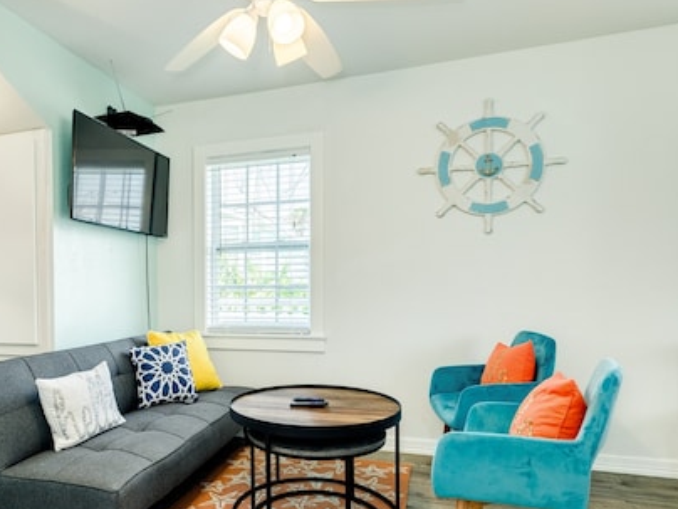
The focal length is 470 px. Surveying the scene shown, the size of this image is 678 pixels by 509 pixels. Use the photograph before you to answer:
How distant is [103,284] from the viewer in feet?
10.1

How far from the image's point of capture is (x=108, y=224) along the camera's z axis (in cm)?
293

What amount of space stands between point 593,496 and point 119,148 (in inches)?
138

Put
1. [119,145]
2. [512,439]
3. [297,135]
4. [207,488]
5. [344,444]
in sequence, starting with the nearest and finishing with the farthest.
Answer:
[512,439] → [344,444] → [207,488] → [119,145] → [297,135]

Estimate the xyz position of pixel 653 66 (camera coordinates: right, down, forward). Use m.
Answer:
(1.82, -1.09, 3.26)

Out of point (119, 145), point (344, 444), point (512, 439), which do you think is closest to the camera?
point (512, 439)

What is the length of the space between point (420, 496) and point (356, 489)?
34 cm

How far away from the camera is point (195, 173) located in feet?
12.1

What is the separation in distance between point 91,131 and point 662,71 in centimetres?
344

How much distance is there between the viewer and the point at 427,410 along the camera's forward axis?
10.8 feet

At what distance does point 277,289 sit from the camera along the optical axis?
3.57m

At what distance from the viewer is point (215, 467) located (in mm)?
2740

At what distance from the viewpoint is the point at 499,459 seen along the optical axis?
5.28 ft

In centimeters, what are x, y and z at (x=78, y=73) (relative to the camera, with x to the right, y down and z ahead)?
(-173, -120, 297)

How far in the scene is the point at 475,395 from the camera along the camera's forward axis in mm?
2443

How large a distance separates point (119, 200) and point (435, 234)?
2.17 meters

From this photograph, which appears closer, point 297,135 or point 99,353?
point 99,353

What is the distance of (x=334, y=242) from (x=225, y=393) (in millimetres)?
1326

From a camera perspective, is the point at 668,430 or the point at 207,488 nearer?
the point at 207,488

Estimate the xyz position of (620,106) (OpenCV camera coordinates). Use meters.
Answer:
(1.66, -0.88, 3.28)

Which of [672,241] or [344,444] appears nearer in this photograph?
[344,444]

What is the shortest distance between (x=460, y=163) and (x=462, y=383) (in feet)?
4.75

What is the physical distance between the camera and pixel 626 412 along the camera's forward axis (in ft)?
10.2
